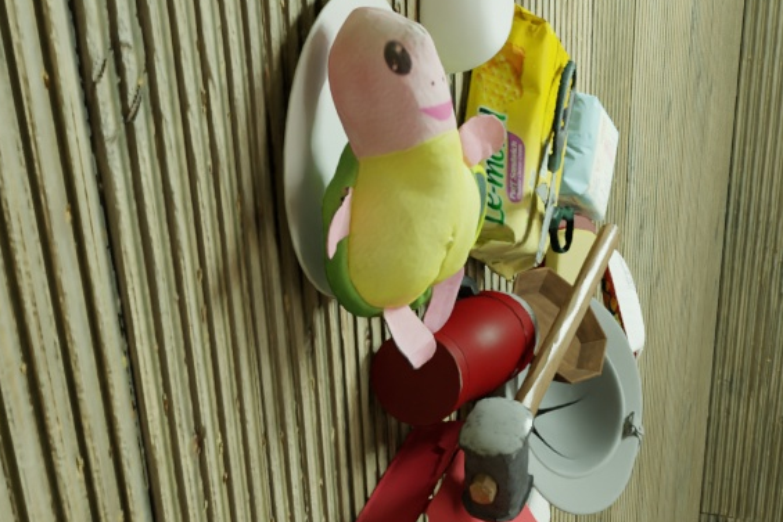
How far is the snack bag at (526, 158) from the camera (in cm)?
116.9
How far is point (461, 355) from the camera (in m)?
1.02
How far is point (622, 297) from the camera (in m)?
1.44
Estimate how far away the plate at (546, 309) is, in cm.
126.5
